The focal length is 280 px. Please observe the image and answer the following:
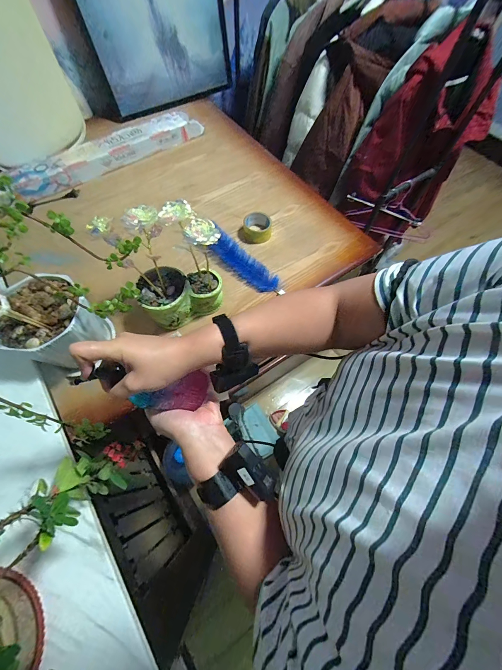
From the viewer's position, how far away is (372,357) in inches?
12.39

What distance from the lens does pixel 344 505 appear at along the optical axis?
23.4 cm

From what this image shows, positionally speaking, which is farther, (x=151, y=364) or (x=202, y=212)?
(x=202, y=212)

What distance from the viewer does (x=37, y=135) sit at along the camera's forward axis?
0.887 m

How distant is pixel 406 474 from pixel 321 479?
9.2cm

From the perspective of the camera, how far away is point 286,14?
99.1 cm

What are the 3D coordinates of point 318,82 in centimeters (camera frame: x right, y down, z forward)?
(23.6, -87.9, 96.2)

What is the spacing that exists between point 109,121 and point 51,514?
4.417 ft

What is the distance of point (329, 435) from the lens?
309 mm

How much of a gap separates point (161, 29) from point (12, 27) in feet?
1.648

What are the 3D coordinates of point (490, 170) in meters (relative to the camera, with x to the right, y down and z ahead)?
(1.686, -1.158, 1.945)

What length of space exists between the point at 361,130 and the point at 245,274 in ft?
2.291

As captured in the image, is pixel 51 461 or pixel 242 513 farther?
pixel 51 461

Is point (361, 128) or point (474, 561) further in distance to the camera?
point (361, 128)

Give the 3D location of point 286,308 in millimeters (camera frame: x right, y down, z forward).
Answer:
(49, -37, 380)

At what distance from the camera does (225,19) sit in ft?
3.499

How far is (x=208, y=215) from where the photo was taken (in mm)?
938

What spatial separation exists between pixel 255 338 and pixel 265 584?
275mm

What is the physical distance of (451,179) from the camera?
1.962m

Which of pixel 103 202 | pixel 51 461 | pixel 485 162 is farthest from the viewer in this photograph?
pixel 485 162

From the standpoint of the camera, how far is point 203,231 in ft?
1.816

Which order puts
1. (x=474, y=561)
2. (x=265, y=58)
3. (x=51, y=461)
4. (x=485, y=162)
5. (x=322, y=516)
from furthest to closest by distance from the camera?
(x=485, y=162)
(x=265, y=58)
(x=51, y=461)
(x=322, y=516)
(x=474, y=561)

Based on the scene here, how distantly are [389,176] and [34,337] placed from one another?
3.895 ft
